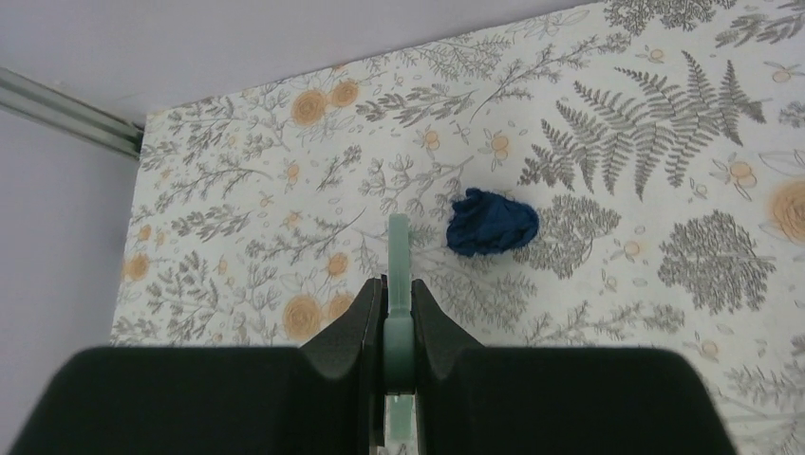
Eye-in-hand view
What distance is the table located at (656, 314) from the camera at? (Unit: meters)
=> 0.256 m
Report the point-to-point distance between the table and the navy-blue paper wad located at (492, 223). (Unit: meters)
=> 0.118 m
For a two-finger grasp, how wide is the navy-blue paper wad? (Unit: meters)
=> 0.042 m
